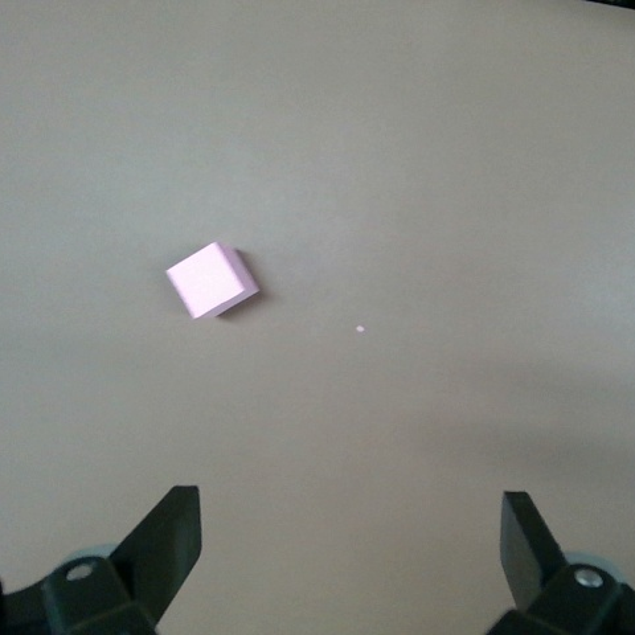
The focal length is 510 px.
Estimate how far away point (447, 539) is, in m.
0.608
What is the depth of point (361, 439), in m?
0.605
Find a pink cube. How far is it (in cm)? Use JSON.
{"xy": [211, 279], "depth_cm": 52.4}
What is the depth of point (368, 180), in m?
0.587
